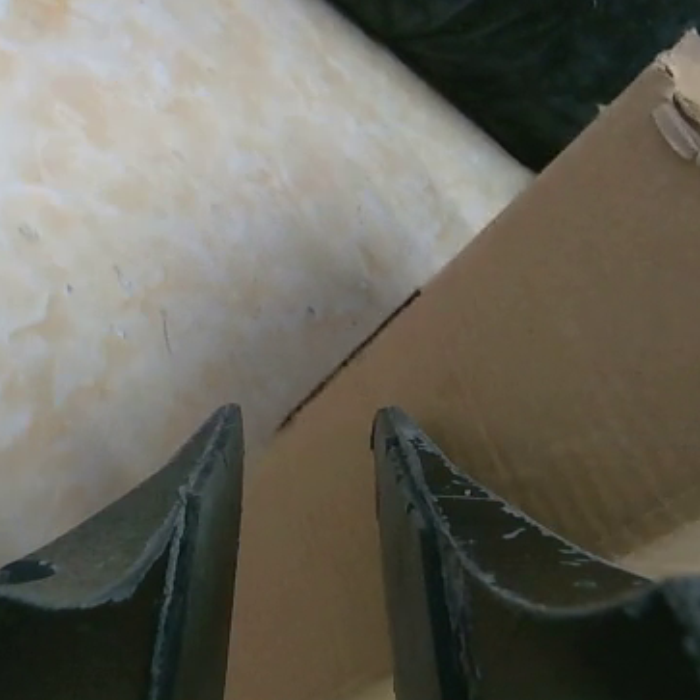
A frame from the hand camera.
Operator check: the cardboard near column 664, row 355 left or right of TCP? right
